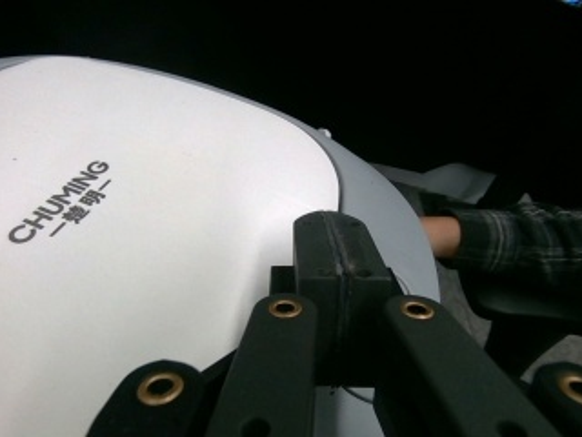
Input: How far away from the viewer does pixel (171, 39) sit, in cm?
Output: Approximately 114.1 cm
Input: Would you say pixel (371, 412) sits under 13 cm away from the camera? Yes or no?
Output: Yes
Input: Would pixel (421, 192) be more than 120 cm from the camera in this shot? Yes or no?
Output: Yes
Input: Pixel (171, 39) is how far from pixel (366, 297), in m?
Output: Approximately 1.242 m
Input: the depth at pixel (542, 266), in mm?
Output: Approximately 380 mm
